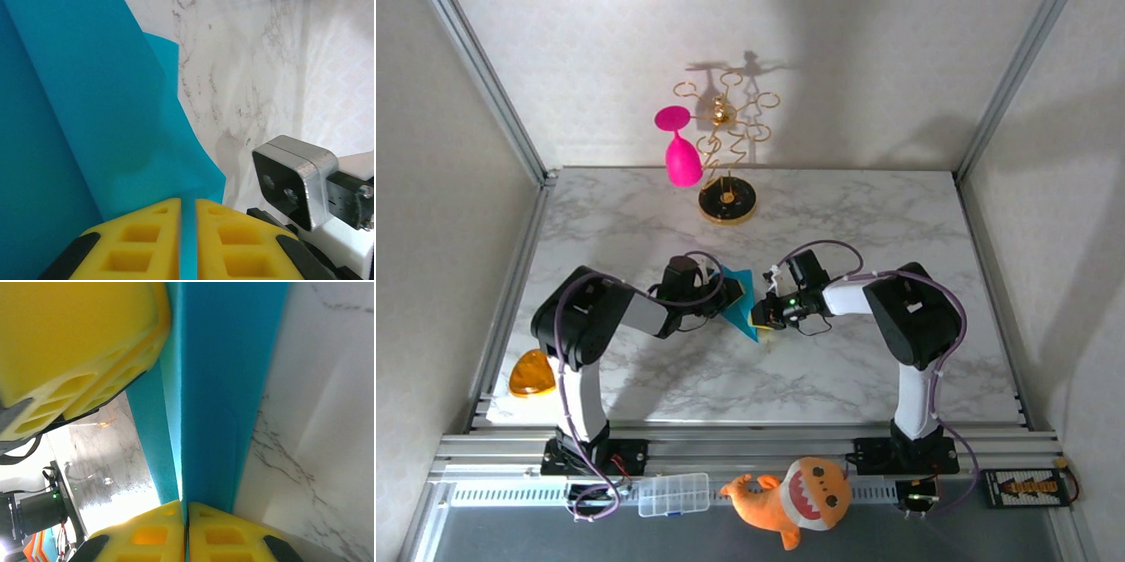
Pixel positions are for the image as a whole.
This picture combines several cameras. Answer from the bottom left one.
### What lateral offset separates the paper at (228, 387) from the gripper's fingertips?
Roughly 1.2 cm right.

